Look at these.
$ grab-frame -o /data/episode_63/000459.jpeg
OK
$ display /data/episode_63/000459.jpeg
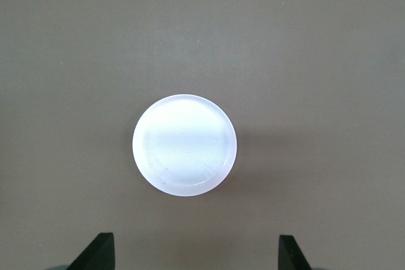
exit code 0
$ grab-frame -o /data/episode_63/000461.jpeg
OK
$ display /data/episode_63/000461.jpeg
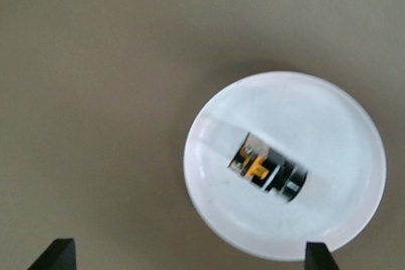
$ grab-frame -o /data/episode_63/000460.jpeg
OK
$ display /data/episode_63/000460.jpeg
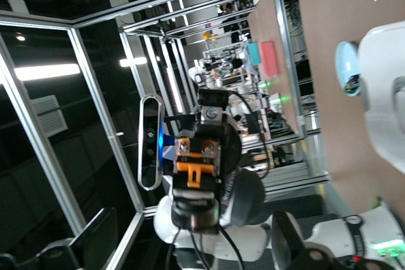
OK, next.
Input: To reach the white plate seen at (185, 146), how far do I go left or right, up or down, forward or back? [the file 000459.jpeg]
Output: Left 44 mm, then up 6 mm, then forward 351 mm.
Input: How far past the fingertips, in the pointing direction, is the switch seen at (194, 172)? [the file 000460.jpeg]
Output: Around 120 mm.
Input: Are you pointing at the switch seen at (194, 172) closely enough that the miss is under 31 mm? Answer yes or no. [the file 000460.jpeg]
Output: Yes.
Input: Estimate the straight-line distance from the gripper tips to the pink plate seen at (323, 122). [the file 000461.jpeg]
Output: Around 221 mm.
